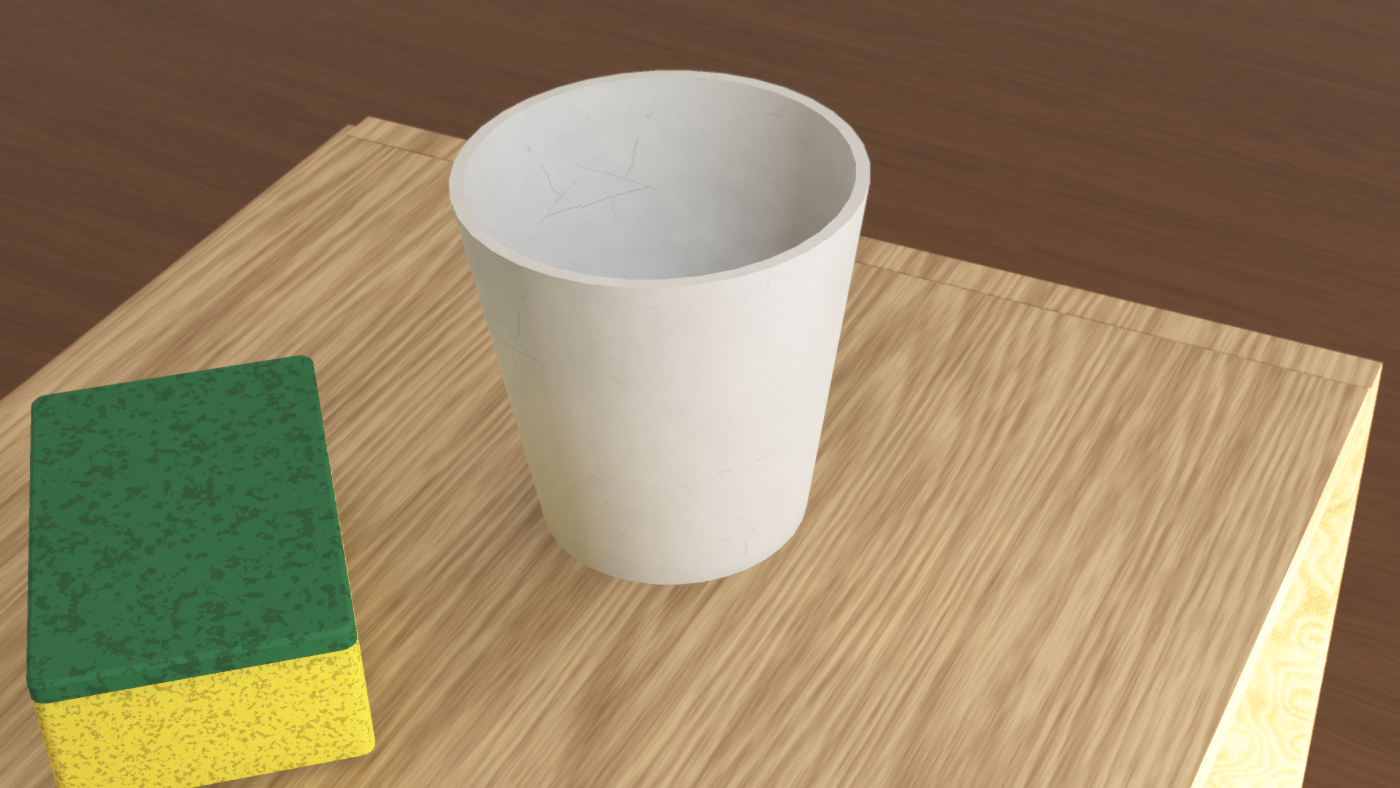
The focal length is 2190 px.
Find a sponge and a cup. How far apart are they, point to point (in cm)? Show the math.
Sponge: at (190, 582), depth ≈ 44.7 cm
Cup: at (674, 369), depth ≈ 45.0 cm
Gap in the image plane ≈ 10.8 cm
Depth gap = 45.0 - 44.7 = 0.3 cm
Distance = √(gap in the image plane² + depth gap²) = √(10.8² + 0.3²) = 10.8 cm
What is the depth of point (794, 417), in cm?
47.7
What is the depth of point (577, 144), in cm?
50.6
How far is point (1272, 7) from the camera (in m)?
2.110
